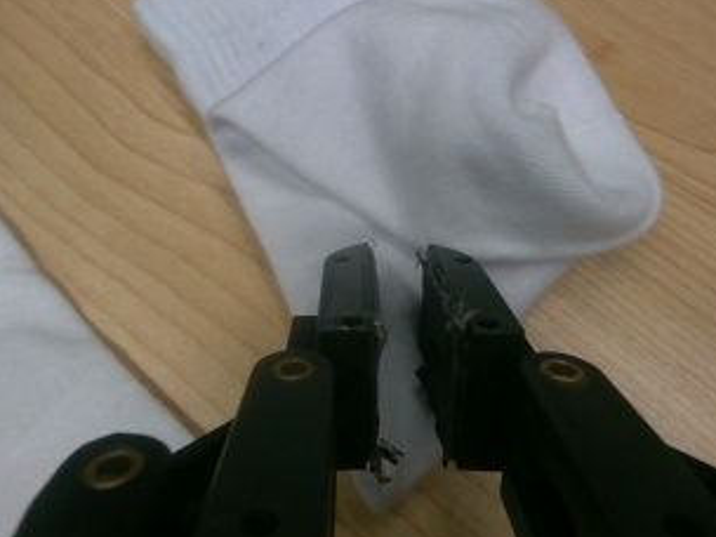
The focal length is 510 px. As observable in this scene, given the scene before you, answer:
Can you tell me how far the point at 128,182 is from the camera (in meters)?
0.12

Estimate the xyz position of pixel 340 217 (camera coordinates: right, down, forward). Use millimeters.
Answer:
(-4, -10, 102)

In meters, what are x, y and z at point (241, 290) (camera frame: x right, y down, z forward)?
(-0.027, 0.005, 0.116)

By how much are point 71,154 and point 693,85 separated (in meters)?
0.17

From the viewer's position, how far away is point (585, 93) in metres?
0.10

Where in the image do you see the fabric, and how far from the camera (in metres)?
(436, 116), 0.097 metres

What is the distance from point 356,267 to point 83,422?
0.07 metres

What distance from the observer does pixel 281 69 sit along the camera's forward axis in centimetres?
10.8

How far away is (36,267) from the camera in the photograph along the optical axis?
11.5 centimetres

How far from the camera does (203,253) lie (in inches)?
4.66

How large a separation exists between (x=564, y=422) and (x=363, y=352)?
2.8 centimetres

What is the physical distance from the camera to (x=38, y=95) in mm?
129

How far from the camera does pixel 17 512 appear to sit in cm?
9.6

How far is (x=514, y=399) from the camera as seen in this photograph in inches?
2.79

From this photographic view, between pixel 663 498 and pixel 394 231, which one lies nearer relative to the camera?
pixel 663 498

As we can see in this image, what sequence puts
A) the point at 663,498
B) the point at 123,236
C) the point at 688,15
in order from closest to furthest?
1. the point at 663,498
2. the point at 123,236
3. the point at 688,15

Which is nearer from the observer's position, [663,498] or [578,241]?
[663,498]

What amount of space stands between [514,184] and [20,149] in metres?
0.12
